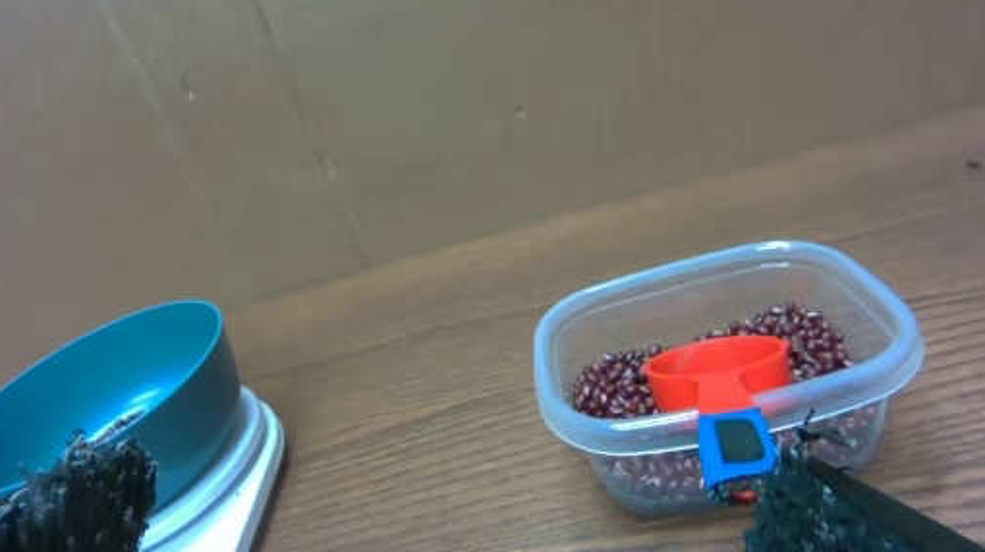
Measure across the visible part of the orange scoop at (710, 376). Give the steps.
Physical size ~ 5.9 cm
Endpoints: (649, 384), (787, 366)
Apparent size = sqrt((787 - 649)**2 + (384 - 366)**2) = 139 px
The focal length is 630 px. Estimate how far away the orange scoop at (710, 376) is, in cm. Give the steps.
Depth = focal length * physical size / apparent size = 630 * 5.9 / 139 = 26.7 cm
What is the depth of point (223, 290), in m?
0.68
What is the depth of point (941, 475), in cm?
26.7
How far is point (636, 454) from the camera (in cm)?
24.8
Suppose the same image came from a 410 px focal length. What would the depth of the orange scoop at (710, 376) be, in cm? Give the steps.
Depth = focal length * physical size / apparent size = 410 * 5.9 / 139 = 17.4 cm
